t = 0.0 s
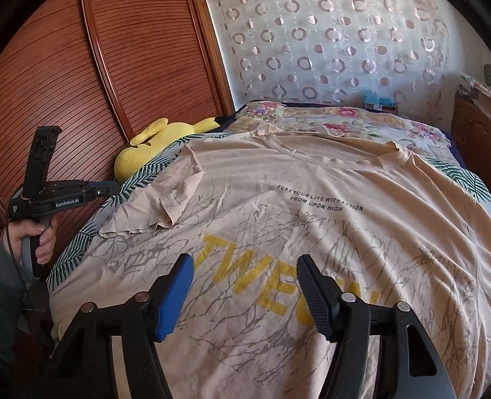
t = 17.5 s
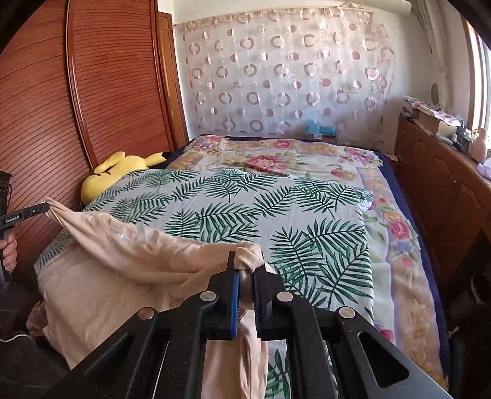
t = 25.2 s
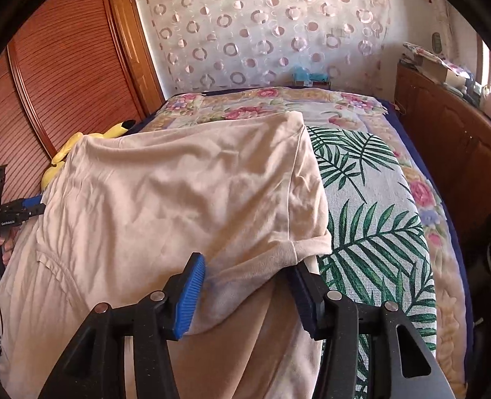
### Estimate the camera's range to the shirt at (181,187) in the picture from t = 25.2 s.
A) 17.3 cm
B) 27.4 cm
A) 17.3 cm

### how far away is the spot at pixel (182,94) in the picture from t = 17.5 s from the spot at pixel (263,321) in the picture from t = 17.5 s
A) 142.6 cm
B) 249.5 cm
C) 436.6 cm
B) 249.5 cm

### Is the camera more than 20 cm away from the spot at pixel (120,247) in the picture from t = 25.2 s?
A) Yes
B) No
B) No

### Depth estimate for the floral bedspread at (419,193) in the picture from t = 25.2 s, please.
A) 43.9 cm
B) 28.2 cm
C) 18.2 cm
A) 43.9 cm

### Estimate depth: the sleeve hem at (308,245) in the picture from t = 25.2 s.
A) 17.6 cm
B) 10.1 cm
B) 10.1 cm

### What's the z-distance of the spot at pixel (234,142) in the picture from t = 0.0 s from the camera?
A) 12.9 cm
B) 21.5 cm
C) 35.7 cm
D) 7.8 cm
C) 35.7 cm

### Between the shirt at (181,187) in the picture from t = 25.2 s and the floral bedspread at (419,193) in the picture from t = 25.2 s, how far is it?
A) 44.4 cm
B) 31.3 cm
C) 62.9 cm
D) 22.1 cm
C) 62.9 cm

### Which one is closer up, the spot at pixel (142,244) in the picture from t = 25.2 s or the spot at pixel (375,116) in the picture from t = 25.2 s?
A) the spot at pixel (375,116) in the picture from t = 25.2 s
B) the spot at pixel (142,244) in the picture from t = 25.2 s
B) the spot at pixel (142,244) in the picture from t = 25.2 s

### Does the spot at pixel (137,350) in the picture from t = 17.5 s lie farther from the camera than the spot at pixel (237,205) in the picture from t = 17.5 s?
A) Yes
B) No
B) No

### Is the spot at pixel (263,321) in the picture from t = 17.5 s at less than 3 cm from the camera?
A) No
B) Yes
A) No

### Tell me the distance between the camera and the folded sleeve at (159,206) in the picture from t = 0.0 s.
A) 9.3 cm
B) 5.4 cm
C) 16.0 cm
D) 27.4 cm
D) 27.4 cm

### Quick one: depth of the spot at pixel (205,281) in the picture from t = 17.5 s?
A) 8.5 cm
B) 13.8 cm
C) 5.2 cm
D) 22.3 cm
B) 13.8 cm

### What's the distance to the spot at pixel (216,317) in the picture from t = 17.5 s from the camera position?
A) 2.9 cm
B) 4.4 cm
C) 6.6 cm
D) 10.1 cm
C) 6.6 cm

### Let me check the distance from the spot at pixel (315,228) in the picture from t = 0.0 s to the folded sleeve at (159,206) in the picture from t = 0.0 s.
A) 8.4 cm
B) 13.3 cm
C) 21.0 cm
C) 21.0 cm

